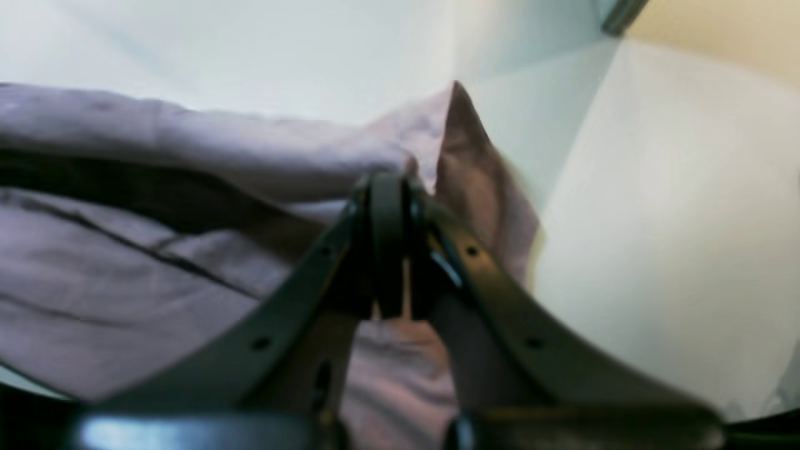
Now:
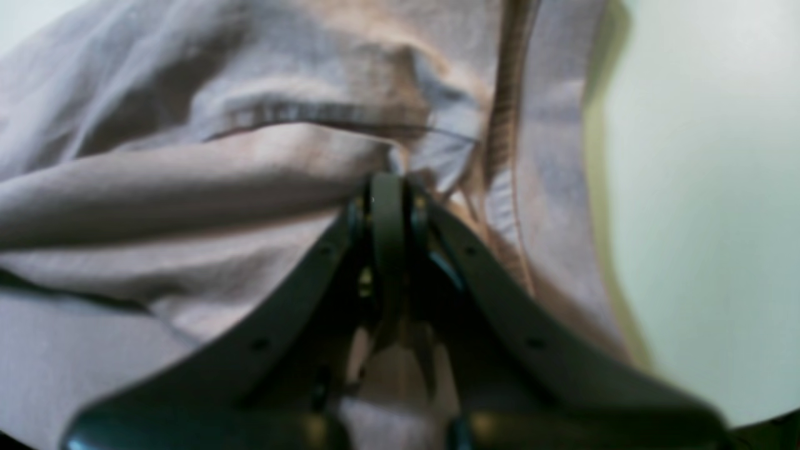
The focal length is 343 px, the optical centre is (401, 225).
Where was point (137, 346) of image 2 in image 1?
hidden
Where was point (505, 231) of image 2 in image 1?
hidden
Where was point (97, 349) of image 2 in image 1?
hidden
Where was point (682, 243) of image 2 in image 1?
hidden
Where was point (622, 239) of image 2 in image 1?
hidden
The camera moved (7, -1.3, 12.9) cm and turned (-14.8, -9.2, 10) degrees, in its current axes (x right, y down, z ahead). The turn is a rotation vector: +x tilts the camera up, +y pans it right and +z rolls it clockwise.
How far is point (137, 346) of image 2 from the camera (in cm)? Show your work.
In image 1: hidden, so can't triangulate
Depth by eye ≈ 12.3 cm
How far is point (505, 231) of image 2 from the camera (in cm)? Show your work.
In image 1: hidden, so can't triangulate
Depth by eye ≈ 11.3 cm
